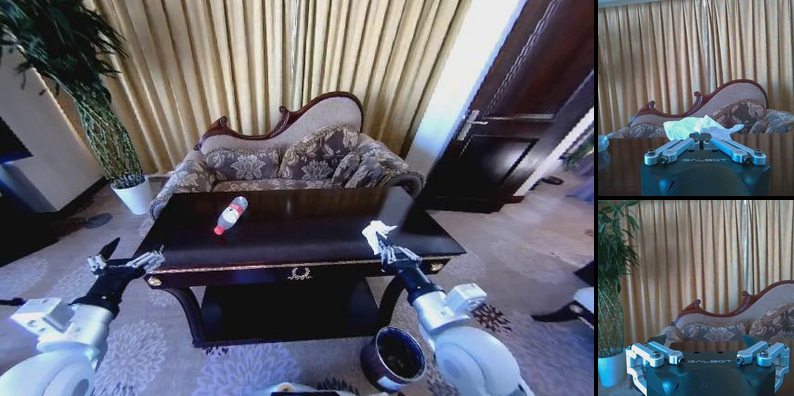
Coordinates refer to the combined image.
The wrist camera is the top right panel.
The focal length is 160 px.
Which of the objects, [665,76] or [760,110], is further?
[665,76]

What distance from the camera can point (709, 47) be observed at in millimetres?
2401

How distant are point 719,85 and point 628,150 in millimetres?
1979

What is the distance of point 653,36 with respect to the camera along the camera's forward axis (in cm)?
244.6

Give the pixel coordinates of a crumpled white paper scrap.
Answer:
(697, 125)

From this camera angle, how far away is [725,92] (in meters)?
1.867

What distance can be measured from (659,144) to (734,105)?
44.81 inches

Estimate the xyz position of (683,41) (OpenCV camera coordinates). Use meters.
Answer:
(-0.196, -0.857, 2.419)

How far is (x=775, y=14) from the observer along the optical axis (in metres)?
2.352

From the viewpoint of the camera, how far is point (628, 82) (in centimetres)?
253.0

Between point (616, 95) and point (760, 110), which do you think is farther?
point (616, 95)

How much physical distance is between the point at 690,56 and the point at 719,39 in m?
0.506

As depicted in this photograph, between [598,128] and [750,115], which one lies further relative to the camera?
[598,128]

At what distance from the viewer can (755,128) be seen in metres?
1.369

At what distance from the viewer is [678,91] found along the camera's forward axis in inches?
97.34

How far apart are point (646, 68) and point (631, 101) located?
601mm

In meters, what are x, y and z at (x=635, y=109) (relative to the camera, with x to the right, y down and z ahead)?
(-0.987, 0.183, 2.569)

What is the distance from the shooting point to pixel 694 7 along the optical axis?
7.772 ft
